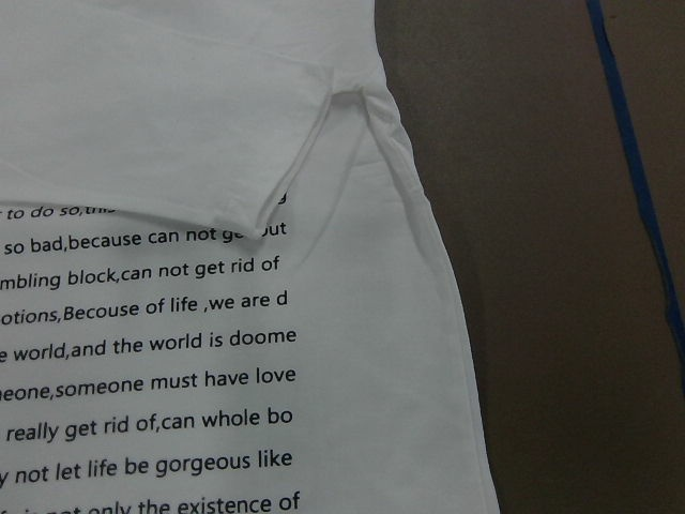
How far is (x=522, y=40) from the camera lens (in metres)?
0.353

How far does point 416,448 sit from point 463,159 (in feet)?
0.599

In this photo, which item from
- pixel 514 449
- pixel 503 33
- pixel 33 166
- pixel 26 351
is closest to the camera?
pixel 514 449

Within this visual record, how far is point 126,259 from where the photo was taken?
0.309m

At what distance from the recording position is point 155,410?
28.2 centimetres

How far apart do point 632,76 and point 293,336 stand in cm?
29.0

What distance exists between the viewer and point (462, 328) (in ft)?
0.950

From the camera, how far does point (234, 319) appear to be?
0.296 metres

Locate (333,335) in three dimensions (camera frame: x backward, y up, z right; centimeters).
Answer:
(-29.2, -4.7, -0.6)

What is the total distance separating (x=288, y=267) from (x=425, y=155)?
117 millimetres

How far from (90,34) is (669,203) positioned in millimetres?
414

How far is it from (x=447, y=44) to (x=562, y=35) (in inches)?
3.22

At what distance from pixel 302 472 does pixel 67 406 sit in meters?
0.140

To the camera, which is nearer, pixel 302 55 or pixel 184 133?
pixel 184 133

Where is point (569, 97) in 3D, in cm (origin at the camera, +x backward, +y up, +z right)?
(-33.8, 10.7, 15.4)

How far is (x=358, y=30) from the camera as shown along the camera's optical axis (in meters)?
0.354

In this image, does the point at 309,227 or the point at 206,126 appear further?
the point at 206,126

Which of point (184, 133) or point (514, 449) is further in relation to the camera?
point (184, 133)

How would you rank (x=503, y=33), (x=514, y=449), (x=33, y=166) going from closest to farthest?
(x=514, y=449)
(x=33, y=166)
(x=503, y=33)

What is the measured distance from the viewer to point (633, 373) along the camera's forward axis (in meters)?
0.282

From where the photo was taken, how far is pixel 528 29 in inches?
13.98

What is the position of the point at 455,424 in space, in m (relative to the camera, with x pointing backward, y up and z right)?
(-0.274, -0.094, 0.062)

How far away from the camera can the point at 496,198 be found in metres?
0.318
